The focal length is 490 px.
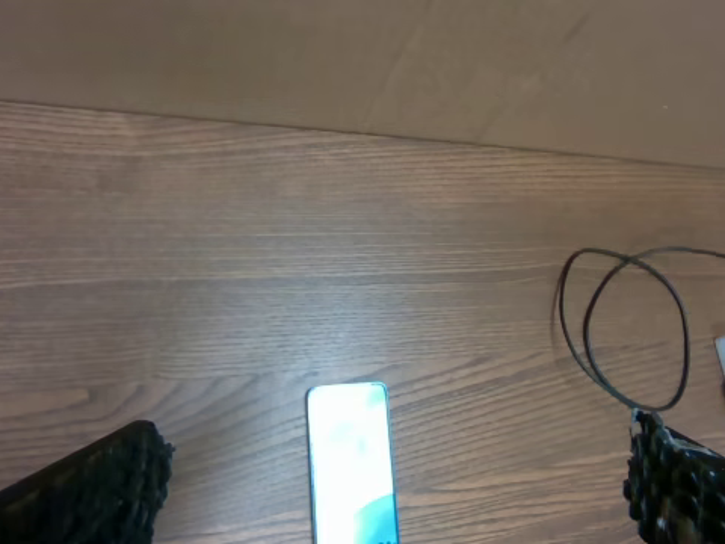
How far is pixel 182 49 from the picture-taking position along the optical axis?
1.364 ft

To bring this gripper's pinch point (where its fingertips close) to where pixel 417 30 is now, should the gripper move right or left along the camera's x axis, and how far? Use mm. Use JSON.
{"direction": "right", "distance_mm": 40}

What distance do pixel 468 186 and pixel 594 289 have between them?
8.01 inches

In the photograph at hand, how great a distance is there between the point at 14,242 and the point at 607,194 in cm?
66.1

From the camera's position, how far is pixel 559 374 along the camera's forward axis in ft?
1.78

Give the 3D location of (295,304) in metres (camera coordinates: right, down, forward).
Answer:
(-0.064, 0.031, 0.481)

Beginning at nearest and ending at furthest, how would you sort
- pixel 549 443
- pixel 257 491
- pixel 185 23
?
1. pixel 185 23
2. pixel 257 491
3. pixel 549 443

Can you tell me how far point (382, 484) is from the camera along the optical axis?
44.9 centimetres

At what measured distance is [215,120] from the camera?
0.51 metres

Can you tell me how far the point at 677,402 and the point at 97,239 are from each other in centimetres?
66.5

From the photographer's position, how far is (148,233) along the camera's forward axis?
0.46 metres

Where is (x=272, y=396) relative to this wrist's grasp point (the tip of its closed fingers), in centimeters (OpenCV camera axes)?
(-8.7, 7.9, 35.8)

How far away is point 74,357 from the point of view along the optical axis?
420mm

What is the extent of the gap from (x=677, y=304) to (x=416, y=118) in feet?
1.40

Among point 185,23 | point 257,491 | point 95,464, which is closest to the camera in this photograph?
point 95,464

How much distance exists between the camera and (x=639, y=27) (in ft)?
1.39

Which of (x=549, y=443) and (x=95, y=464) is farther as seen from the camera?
(x=549, y=443)

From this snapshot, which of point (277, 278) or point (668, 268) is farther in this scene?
point (668, 268)

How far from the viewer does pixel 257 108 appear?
0.50 meters

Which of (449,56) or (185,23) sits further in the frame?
(449,56)

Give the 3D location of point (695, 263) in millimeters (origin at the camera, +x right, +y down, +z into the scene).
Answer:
(470, -12, 653)

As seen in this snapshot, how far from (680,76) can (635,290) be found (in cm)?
26.0

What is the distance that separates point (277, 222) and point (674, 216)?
1.826 ft

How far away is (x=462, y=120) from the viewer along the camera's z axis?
1.785ft

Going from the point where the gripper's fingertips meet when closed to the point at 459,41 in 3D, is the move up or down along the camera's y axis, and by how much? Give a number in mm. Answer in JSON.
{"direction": "up", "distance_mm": 238}

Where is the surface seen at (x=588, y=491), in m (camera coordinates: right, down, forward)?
(0.246, 0.239, 0.512)

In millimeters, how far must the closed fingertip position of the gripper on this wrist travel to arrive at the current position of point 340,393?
376
